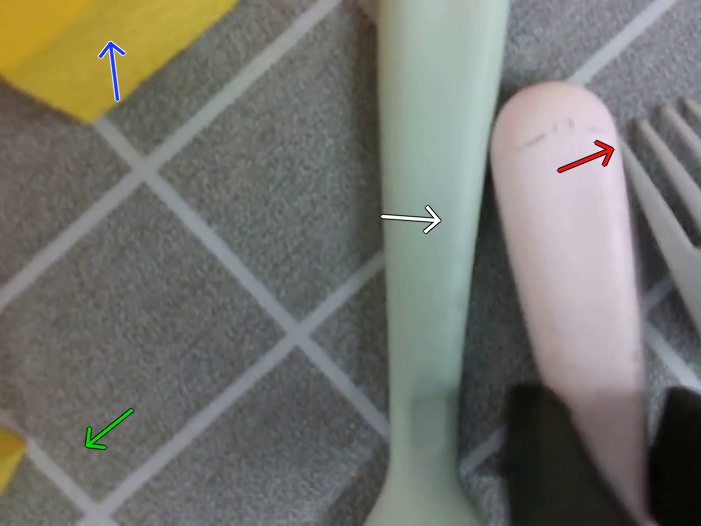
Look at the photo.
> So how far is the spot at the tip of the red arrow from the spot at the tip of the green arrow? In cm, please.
10.3
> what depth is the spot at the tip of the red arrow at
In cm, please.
10.8
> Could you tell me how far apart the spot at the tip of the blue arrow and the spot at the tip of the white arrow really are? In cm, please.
5.5
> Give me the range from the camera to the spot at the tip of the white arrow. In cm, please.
10.8
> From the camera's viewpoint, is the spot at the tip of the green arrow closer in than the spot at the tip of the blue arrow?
No.
